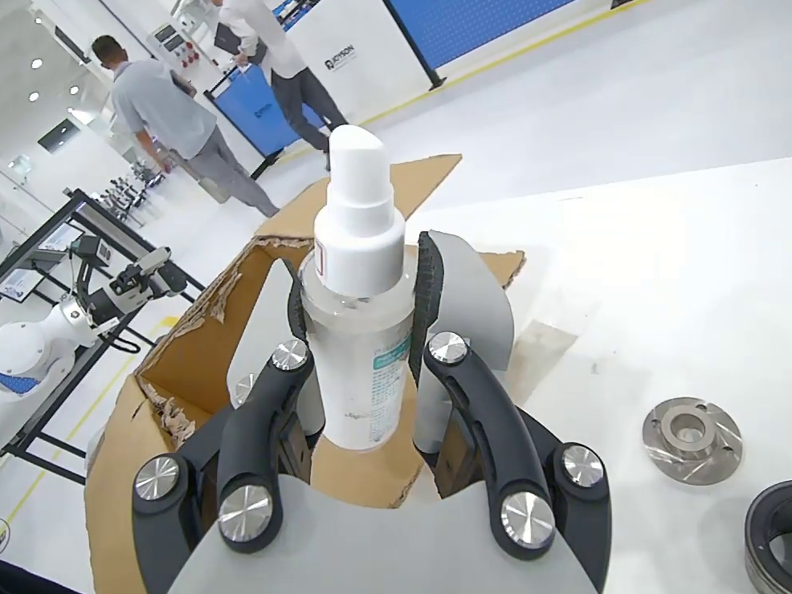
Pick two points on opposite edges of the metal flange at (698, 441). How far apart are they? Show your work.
Physical size ≈ 5.9 cm
Opposite edges: (642, 441), (742, 441)
Size in pixels = 742 - 642 = 100 px
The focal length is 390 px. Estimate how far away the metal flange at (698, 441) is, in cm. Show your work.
Depth = focal length × physical size / size in pixels = 390 × 5.9 / 100 = 23.0 cm
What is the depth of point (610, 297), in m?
0.354
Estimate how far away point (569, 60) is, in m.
2.145
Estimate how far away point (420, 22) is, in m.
2.953
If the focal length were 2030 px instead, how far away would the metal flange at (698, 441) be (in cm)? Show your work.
Depth = focal length × physical size / size in pixels = 2030 × 5.9 / 100 = 119.8 cm
